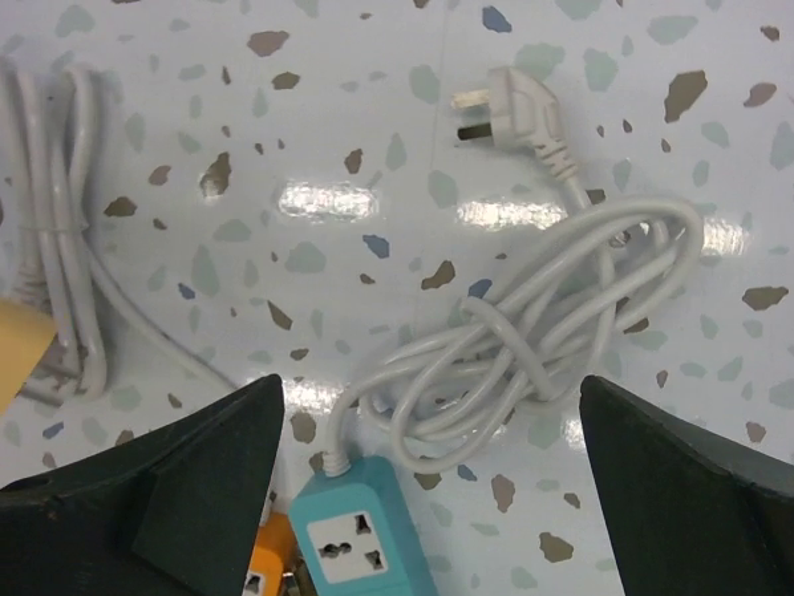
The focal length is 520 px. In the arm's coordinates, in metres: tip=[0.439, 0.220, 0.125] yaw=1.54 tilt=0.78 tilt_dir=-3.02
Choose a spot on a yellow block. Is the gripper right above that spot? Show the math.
Yellow block: at (28, 331)
Going straight down, the gripper lands at: (460, 346)
Error right in the picture ≈ -0.142 m
Error up in the picture ≈ 0.013 m
Picture right, in the arm's axes = (cos(yaw), sin(yaw)) = (cos(1.54), sin(1.54)) = (0.031, 1.000)
Picture up, in the arm's axes = (-sin(yaw), cos(yaw)) = (-1.000, 0.031)
Move = error right × picture right + error up × picture up = -0.142 × (0.031, 1.000) + 0.013 × (-1.000, 0.031) = (-0.017, -0.142) m
New position = tip + move = (0.439, 0.220) + (-0.017, -0.142) = (0.422, 0.078) m
Distance to move = √((-0.017)² + (-0.142)²) = 0.143 m
Lined up (within 0.02 m)? 0.143 ≥ 0.02, so no
